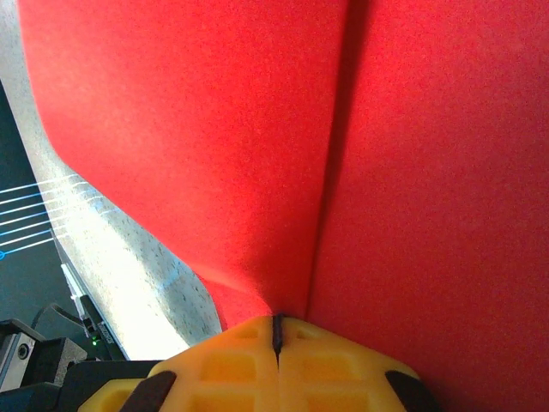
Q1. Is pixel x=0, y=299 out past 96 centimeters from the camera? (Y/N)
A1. N

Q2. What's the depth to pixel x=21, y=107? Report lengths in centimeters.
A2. Approximately 39.7 centimeters.

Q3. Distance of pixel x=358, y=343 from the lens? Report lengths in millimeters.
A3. Maybe 73 millimeters.

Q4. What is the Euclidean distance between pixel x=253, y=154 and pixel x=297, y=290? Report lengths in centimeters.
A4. Estimated: 3.6 centimeters.

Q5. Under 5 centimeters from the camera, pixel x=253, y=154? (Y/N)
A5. N

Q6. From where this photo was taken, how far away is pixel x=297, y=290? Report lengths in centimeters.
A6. Somewhere near 8.5 centimeters.

